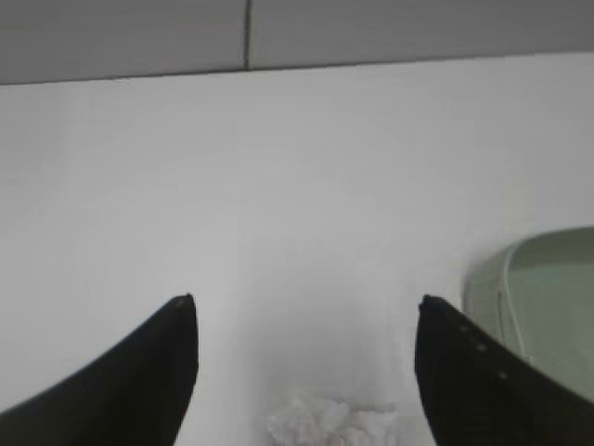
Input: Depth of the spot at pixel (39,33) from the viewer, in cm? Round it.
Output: The camera is 38 cm from the spot at pixel (39,33).
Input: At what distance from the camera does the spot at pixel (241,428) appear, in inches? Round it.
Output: Close to 14 in.
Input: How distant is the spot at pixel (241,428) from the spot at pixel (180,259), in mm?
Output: I get 142 mm.
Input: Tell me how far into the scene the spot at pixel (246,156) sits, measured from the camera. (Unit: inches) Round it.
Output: It's about 17 in away.
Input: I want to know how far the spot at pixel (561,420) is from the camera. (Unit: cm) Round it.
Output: 7 cm, roughly.
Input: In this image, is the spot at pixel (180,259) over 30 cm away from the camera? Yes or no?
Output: yes
